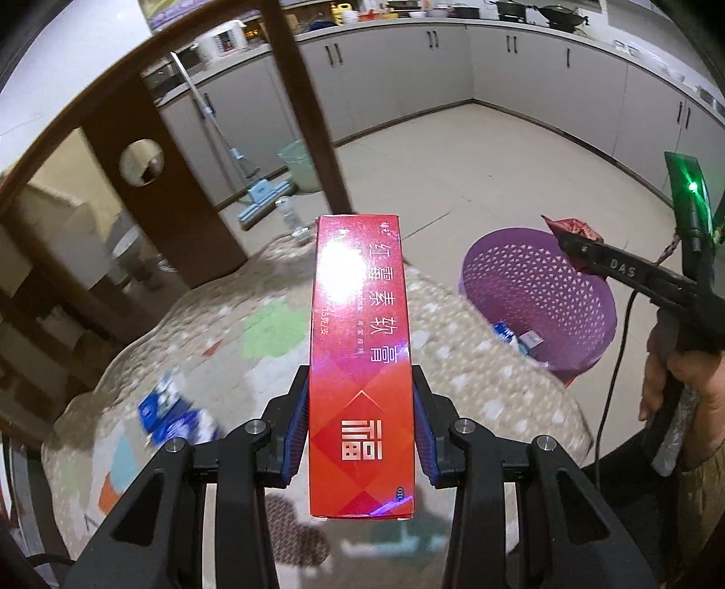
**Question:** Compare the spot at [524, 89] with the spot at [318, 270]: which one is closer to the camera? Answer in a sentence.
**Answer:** Pretty sure it's the spot at [318, 270].

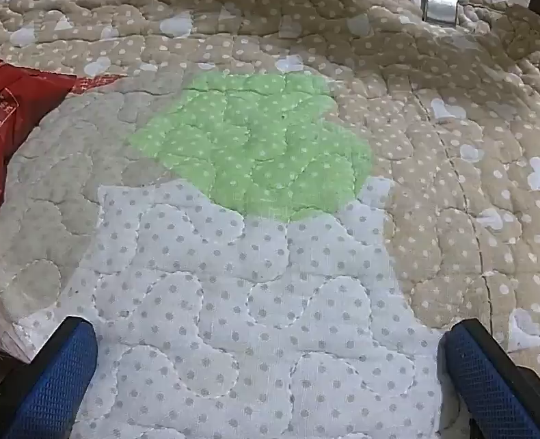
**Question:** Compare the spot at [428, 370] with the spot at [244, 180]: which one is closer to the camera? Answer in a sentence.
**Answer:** Pretty sure it's the spot at [428, 370].

